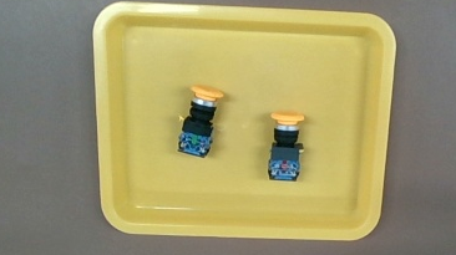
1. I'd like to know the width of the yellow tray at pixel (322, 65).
33.2 cm.
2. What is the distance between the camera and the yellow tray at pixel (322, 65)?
56.7 cm.
